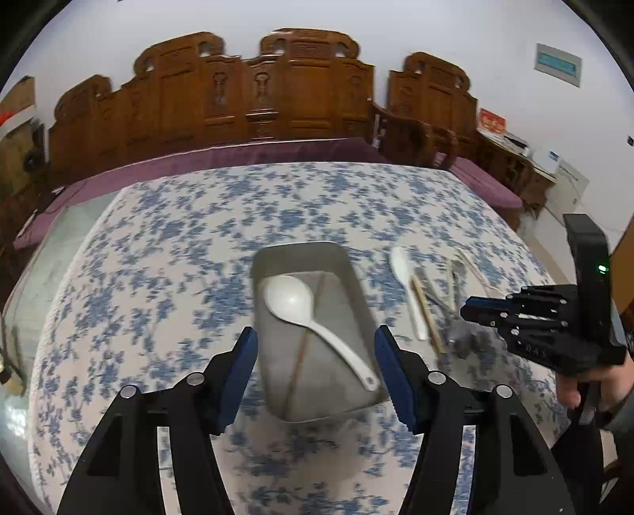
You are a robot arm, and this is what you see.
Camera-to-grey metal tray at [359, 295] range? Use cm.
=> 28.5 centimeters.
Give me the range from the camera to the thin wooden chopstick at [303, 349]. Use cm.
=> 26.7 centimeters.
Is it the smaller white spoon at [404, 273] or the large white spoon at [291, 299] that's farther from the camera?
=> The smaller white spoon.
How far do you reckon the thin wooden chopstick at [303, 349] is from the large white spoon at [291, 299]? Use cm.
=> 5.9 centimeters.
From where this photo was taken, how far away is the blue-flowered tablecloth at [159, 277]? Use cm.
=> 31.8 centimeters.
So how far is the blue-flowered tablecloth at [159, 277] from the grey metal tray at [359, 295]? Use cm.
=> 29.5 centimeters.
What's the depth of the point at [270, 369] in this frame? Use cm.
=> 24.6 centimeters.
